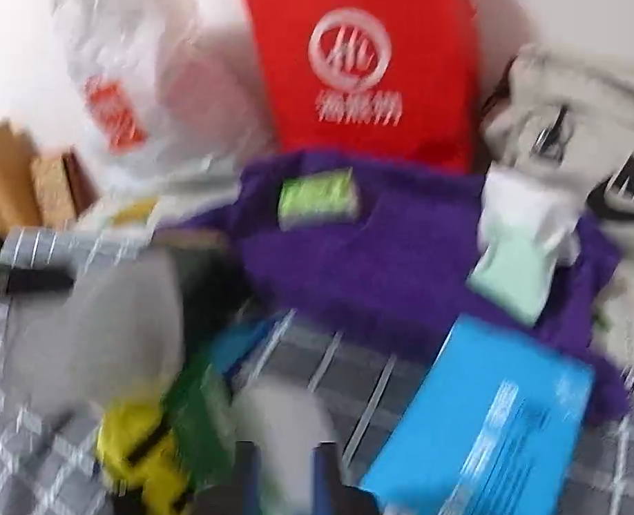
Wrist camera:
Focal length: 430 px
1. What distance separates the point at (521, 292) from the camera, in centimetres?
28.7 cm from the camera.
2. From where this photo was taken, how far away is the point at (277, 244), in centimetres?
Approximately 39.8 cm.
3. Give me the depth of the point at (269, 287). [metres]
The point at (269, 287) sits about 0.321 m away.
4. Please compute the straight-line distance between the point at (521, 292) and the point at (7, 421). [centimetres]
Close to 42.4 cm.
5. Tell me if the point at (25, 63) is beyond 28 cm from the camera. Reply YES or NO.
YES
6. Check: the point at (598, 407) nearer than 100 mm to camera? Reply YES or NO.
NO
